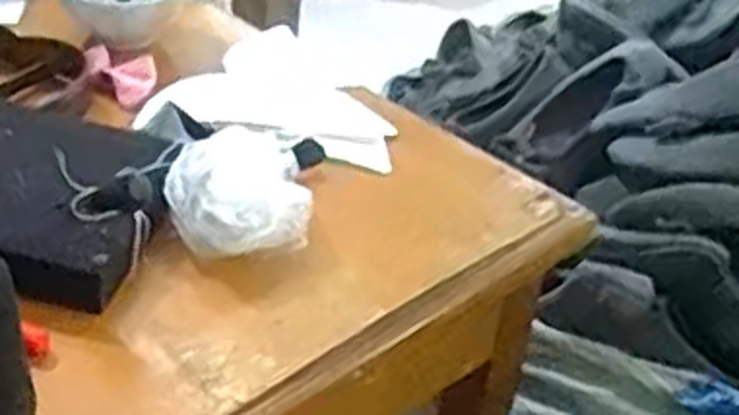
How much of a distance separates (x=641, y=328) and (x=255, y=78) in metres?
0.482

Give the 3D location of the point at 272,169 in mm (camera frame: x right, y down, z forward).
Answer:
(-63, -24, 700)

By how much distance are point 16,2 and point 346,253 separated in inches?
17.58

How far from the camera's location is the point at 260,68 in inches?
34.32

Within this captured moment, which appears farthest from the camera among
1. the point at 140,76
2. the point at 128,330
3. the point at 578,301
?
the point at 578,301

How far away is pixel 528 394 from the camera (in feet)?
3.652

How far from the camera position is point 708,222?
110.7 cm

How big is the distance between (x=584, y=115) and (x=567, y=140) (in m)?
0.034

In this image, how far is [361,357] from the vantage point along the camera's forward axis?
632mm

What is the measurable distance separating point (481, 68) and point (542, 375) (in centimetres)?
48.1

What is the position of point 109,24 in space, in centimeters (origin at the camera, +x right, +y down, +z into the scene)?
(-22.8, -16.1, 94.1)

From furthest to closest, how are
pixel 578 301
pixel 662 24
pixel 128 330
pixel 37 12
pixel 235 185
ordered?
pixel 662 24 > pixel 578 301 > pixel 37 12 > pixel 235 185 > pixel 128 330

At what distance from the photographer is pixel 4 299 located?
48.8 cm

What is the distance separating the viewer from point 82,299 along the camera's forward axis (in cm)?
60.9

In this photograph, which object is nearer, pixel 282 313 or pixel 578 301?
pixel 282 313

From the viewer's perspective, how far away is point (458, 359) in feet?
2.467

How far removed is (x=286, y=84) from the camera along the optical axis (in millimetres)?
869

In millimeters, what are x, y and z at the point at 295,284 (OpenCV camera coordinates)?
(-46, 47, 662)

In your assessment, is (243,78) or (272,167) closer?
(272,167)

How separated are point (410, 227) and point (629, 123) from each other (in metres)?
0.505

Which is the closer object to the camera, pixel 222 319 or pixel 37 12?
pixel 222 319

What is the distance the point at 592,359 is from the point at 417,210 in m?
0.426

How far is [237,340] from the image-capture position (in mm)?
618
